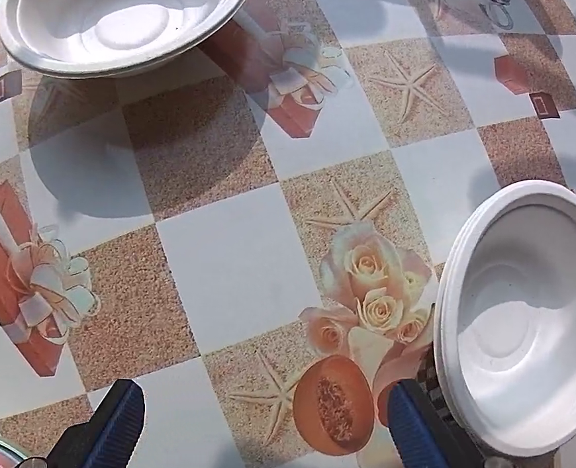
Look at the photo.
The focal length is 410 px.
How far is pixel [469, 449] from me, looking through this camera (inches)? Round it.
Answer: Its depth is about 3 inches.
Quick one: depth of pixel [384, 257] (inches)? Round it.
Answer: Around 8 inches.
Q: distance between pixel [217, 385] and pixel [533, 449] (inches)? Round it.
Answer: My estimate is 6 inches.
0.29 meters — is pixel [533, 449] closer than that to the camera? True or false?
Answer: true
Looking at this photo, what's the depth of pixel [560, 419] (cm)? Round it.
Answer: Its depth is about 16 centimeters.
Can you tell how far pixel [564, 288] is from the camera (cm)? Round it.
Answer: I'd estimate 20 centimeters.
